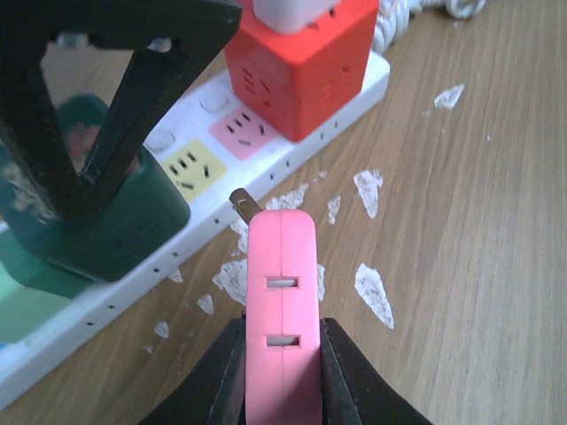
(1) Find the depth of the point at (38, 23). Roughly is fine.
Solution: Maybe 6 cm.
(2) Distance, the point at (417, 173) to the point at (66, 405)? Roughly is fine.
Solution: I get 24 cm.
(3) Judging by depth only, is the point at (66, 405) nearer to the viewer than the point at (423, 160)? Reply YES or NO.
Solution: YES.
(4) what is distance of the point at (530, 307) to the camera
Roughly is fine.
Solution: That's 18 cm.
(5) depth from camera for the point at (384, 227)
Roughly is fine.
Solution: Its depth is about 21 cm.
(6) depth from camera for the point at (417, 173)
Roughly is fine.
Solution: Depth: 22 cm.
